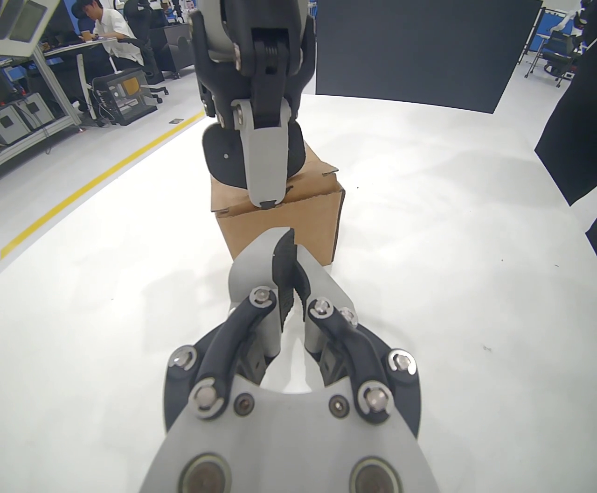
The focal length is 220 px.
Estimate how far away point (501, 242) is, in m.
0.21
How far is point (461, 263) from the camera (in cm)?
19.7
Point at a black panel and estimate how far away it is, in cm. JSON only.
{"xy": [419, 51], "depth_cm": 75.7}
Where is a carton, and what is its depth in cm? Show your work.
Pixel: (299, 220)
Edges: (224, 238), (344, 194)
Apparent size = √((344 - 224)² + (238 - 194)²) = 128 px
True size ≈ 8.9 cm
Depth = focal length × true size / apparent size = 220 × 8.9 / 128 = 15.3 cm
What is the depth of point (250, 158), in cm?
11.6
